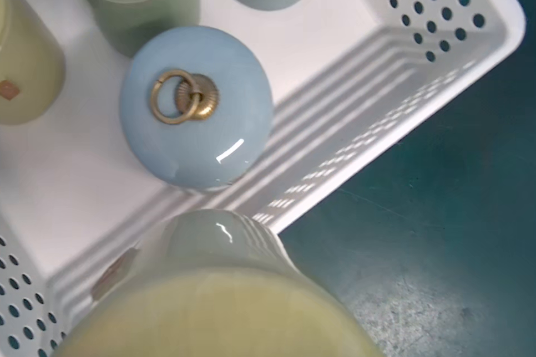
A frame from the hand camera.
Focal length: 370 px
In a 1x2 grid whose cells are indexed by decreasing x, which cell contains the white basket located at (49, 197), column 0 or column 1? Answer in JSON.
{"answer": "column 1"}
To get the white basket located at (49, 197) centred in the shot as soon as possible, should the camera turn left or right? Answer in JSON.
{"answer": "left"}
